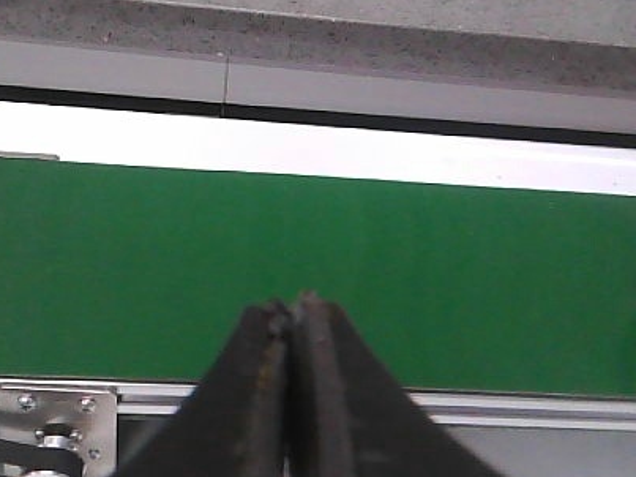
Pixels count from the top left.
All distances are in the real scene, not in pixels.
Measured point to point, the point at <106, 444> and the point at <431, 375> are 14.6 cm apart.
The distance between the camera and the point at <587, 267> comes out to 42.2 cm.
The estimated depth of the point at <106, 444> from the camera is 34.6 cm.
